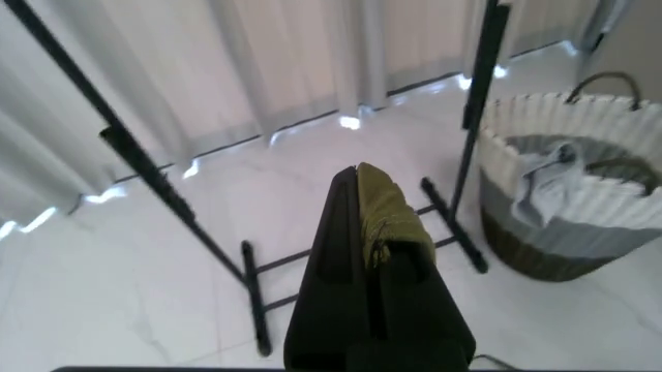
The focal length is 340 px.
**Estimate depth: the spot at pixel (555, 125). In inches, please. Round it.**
37 inches.

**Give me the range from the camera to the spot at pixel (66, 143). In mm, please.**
1318 millimetres.

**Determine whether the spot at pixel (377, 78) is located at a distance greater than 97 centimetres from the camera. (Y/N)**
Y.

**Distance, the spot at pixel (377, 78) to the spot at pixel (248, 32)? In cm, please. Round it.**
56 centimetres.

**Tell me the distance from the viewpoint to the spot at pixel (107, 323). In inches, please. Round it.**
45 inches.

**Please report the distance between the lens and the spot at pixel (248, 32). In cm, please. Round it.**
124 centimetres.

